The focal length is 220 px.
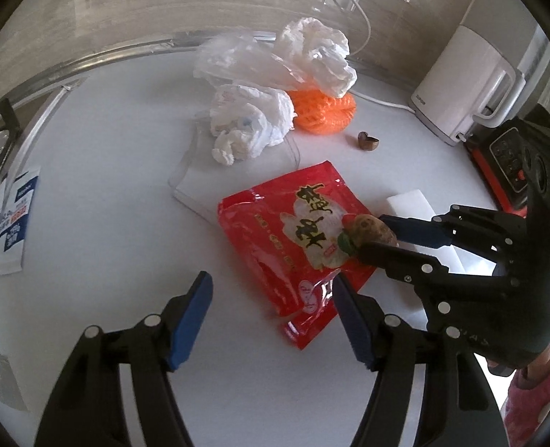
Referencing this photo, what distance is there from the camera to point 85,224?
117 millimetres

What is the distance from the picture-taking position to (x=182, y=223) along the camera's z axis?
13.7 cm

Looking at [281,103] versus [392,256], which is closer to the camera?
[392,256]

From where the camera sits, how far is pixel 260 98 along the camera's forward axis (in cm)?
15.1

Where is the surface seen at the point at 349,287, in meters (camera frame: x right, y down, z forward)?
(0.036, 0.031, 0.100)

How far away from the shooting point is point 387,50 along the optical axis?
348mm

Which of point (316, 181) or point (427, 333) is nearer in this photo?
point (427, 333)

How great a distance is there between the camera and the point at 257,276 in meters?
0.118

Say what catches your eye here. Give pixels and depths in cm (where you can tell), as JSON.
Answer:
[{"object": "clear plastic tray", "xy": [192, 183]}, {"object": "red-black appliance", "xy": [507, 165]}, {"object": "white kettle", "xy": [464, 85]}, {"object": "nut shell", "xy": [367, 141], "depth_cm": 21.2}, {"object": "red snack packet", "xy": [290, 237], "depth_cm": 13.1}, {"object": "blue-white sachet", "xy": [12, 227]}]

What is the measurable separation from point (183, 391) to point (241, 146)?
0.159 m

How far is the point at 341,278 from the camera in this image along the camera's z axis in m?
0.108

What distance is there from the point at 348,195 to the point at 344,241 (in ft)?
0.150

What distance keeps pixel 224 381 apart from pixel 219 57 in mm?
239

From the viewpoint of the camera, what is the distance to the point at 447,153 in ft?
1.022

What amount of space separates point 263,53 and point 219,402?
255 millimetres

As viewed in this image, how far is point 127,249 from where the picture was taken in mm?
119

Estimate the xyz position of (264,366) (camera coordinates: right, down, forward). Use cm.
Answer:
(-0.5, 8.0, 10.7)

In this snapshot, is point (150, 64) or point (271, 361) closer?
point (271, 361)
